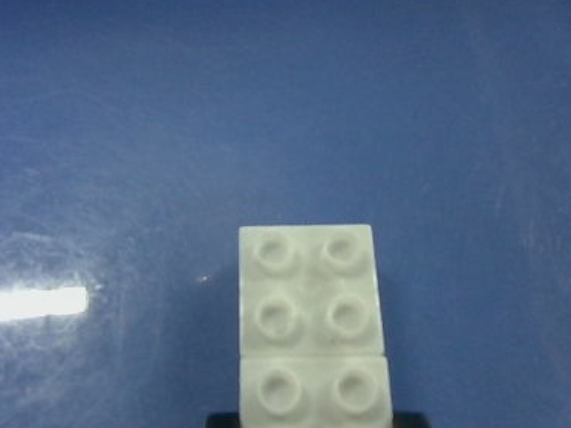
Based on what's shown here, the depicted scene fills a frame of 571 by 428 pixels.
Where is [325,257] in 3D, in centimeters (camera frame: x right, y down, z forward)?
(0.9, 1.0, 16.5)

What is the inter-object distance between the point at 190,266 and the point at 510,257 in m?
0.085

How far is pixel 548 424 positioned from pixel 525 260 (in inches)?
1.67

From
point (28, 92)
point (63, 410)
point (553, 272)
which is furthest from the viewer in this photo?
point (28, 92)

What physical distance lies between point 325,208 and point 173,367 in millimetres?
59

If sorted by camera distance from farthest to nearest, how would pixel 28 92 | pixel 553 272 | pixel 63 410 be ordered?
1. pixel 28 92
2. pixel 553 272
3. pixel 63 410

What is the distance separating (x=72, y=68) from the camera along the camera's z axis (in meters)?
0.216

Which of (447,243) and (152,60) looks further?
(152,60)

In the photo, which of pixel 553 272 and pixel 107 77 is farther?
pixel 107 77

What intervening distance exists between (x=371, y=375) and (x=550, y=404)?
0.052 meters

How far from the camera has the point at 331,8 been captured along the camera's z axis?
230mm

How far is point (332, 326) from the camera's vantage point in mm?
158

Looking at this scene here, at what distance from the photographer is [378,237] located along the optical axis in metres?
0.193

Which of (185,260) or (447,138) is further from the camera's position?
(447,138)

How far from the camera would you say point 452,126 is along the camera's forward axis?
0.691 ft

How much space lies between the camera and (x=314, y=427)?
148 mm

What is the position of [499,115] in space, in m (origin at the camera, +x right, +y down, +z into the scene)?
(0.064, -0.029, 0.213)

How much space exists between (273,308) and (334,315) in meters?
0.014

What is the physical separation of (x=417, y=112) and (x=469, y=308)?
0.202 ft

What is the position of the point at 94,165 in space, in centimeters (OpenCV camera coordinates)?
(-5.4, -1.4, 20.1)

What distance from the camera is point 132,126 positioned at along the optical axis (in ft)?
0.679

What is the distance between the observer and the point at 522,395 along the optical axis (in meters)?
0.175

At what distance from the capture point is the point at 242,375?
153 mm
